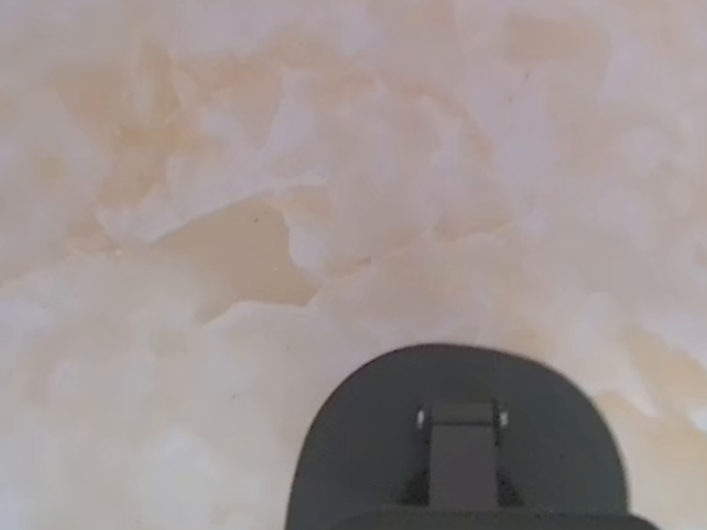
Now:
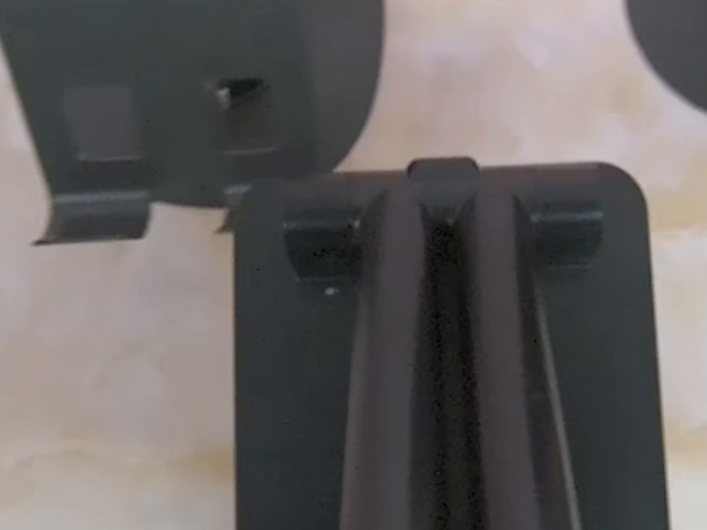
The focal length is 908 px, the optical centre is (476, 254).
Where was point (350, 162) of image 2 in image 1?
out of view
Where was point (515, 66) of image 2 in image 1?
out of view
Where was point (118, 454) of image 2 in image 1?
out of view
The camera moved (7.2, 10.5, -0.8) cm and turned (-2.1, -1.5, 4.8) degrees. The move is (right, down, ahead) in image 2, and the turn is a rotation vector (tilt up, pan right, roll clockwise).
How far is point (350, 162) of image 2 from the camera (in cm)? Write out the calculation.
Match in image 1: out of view, so can't triangulate
Depth by eye ~ 22.4 cm
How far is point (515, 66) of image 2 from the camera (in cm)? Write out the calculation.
Match in image 1: out of view, so can't triangulate
Depth by eye ~ 23.0 cm
